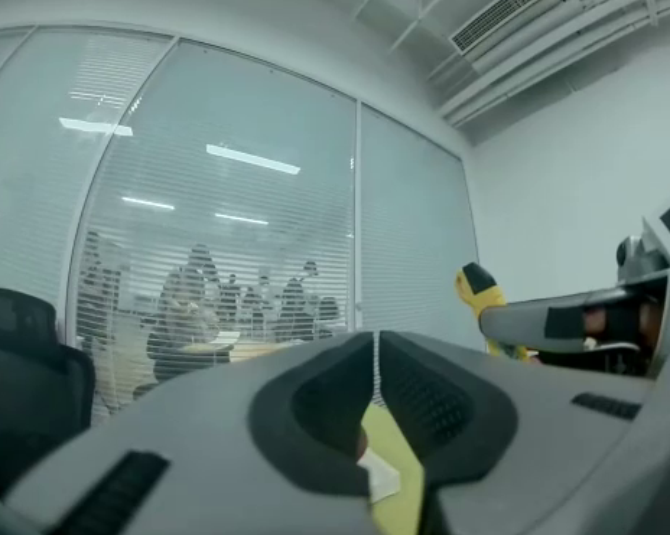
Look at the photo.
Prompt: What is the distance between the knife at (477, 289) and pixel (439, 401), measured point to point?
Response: 11.8 cm

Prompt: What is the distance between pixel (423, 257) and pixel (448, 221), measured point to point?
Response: 37.6 cm

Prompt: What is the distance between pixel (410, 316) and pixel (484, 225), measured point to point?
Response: 106.1 cm

